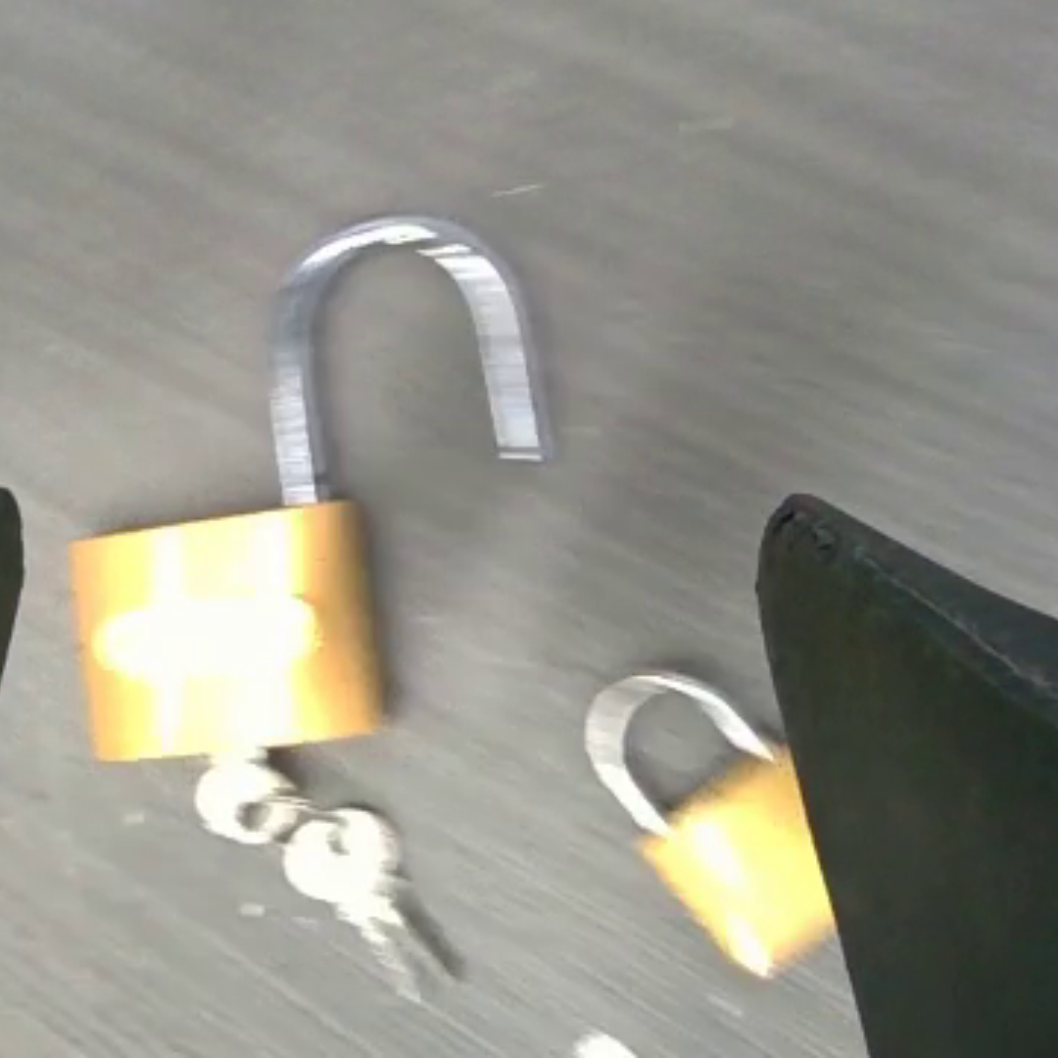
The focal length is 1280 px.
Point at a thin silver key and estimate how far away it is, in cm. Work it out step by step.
Location: (345, 850)
Opposite edges: (307, 822), (436, 950)
Apparent span = √((436 − 307)² + (950 − 822)²) = 182 px
True span ≈ 3.9 cm
Distance = focal length × true span ÷ apparent span = 1280 × 3.9 ÷ 182 = 27.4 cm
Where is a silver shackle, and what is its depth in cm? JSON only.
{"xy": [433, 236], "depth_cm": 28.5}
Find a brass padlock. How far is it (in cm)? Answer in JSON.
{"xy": [727, 850], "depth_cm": 24.9}
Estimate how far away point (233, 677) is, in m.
0.271
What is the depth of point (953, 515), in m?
0.256
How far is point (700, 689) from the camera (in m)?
0.259
